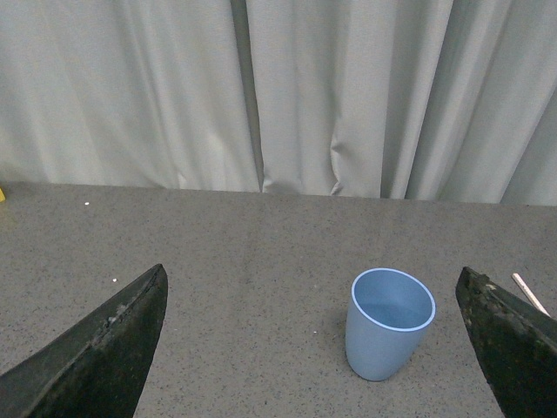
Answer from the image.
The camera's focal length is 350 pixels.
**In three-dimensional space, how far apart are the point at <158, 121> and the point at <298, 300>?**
Best guess: 386 mm.

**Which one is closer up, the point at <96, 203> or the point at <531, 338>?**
The point at <531, 338>.

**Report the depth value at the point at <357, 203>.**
679 mm from the camera.

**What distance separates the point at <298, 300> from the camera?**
Maybe 459 mm.

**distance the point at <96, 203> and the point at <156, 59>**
Roughly 275 mm.

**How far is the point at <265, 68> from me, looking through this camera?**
Roughly 537 mm.

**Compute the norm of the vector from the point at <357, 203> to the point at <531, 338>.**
It comes to 618 mm.

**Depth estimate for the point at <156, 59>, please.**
The camera is 530 mm from the point at <156, 59>.

